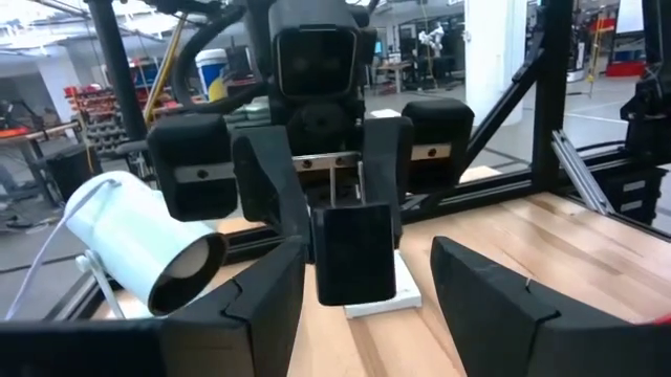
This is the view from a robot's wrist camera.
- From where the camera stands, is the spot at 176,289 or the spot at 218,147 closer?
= spot at 218,147
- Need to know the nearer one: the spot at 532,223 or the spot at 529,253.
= spot at 529,253
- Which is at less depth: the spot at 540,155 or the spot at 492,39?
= spot at 540,155
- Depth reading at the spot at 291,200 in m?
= 0.157
